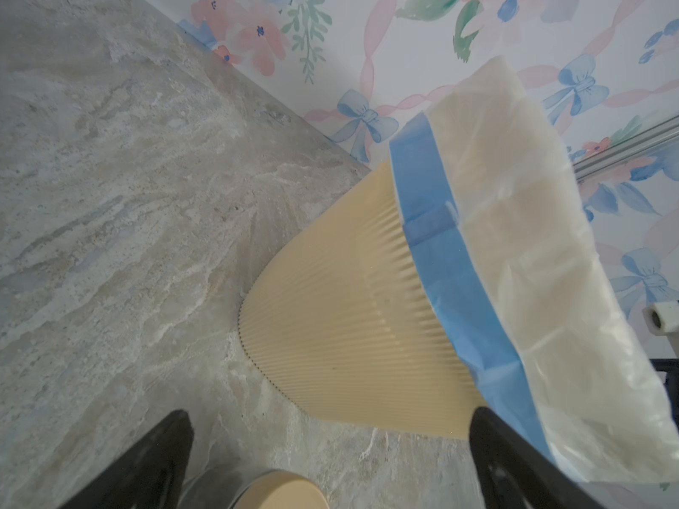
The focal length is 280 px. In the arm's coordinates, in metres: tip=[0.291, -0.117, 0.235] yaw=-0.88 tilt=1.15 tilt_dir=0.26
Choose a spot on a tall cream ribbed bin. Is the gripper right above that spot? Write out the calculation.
Tall cream ribbed bin: pixel (343, 336)
Where the gripper would land: (148, 427)
Error right in the image ≈ 0.077 m
Error up in the image ≈ 0.053 m
Image right, in the arm's axes = (cos(yaw), sin(yaw)) = (cos(-0.88), sin(-0.88)) = (0.637, -0.771)
Image up, in the arm's axes = (-sin(yaw), cos(yaw)) = (0.771, 0.637)
Move = error right × image right + error up × image up = 0.077 × (0.637, -0.771) + 0.053 × (0.771, 0.637) = (0.090, -0.026) m
Goal = tip + move = (0.291, -0.117) + (0.090, -0.026) = (0.381, -0.143) m
Distance to move = √(0.090² + (-0.026)²) = 0.094 m
Lined up (within 0.02 m)? 0.094 ≥ 0.02, so no
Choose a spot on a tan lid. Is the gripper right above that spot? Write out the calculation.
Tan lid: pixel (281, 490)
Where the gripper would land: (148, 427)
Error right in the image ≈ 0.061 m
Error up in the image ≈ -0.035 m
Image right, in the arm's axes = (cos(yaw), sin(yaw)) = (cos(-0.88), sin(-0.88)) = (0.637, -0.771)
Image up, in the arm's axes = (-sin(yaw), cos(yaw)) = (0.771, 0.637)
Move = error right × image right + error up × image up = 0.061 × (0.637, -0.771) + (-0.035) × (0.771, 0.637) = (0.012, -0.069) m
Goal = tip + move = (0.291, -0.117) + (0.012, -0.069) = (0.303, -0.186) m
Distance to move = √(0.012² + (-0.069)²) = 0.070 m
Lined up (within 0.02 m)? 0.070 ≥ 0.02, so no
